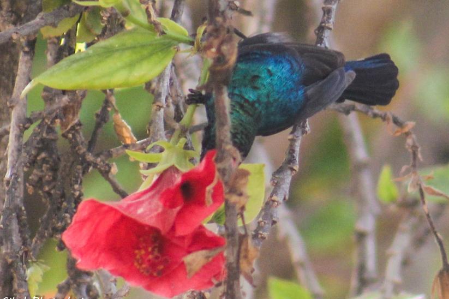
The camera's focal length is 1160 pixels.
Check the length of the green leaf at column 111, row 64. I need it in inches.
2.0
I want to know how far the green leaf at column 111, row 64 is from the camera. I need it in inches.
14.4
